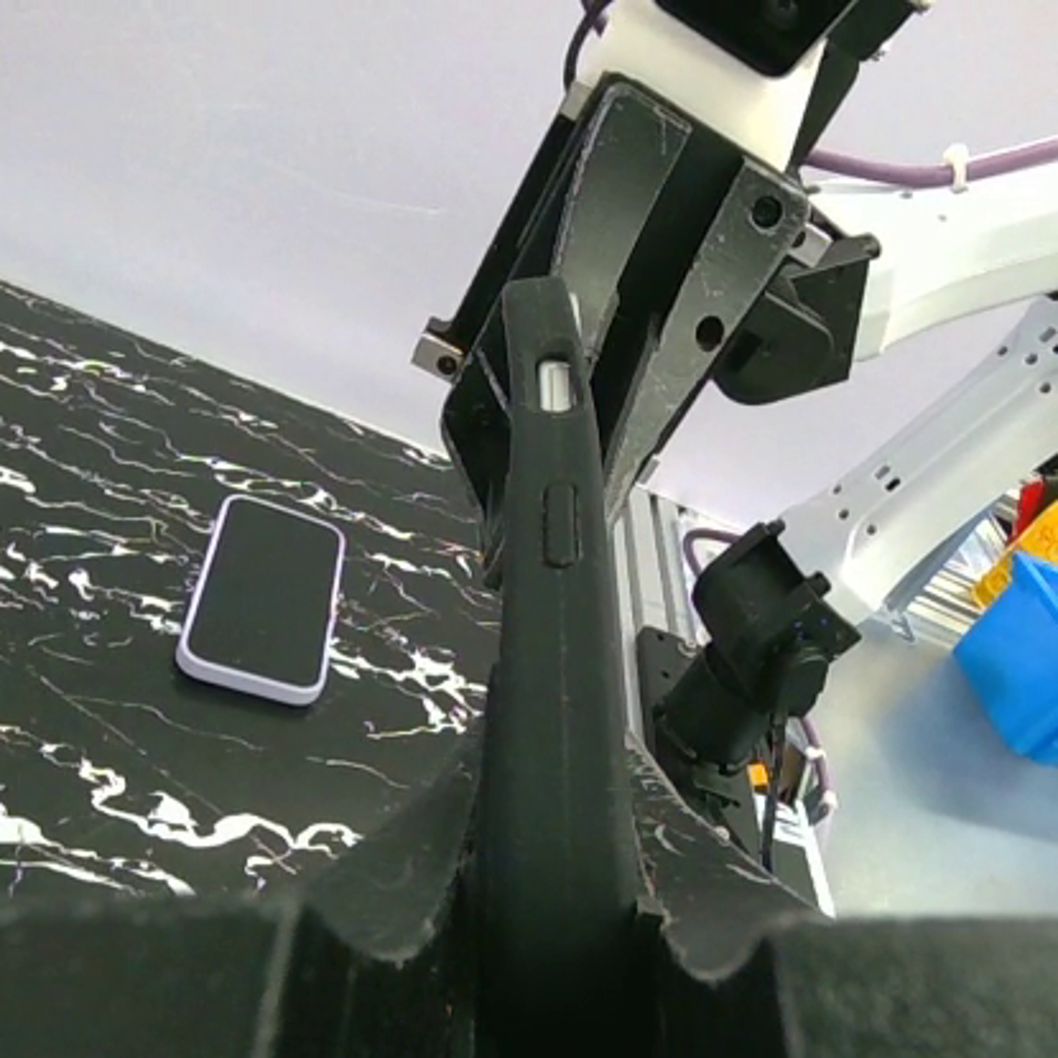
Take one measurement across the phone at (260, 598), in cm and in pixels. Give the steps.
Real size ≈ 7.5 cm
Edges: (199, 580), (333, 620)
Apparent size = sqrt((333 - 199)^2 + (620 - 580)^2) = 140 px
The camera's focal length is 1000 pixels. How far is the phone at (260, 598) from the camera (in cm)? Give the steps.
Distance = focal length * real size / apparent size = 1000 * 7.5 / 140 = 53.6 cm
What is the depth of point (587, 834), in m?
0.081
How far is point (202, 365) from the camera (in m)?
0.718
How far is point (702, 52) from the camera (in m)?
0.240
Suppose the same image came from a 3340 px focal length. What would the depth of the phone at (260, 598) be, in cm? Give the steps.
Distance = focal length * real size / apparent size = 3340 * 7.5 / 140 = 178.9 cm
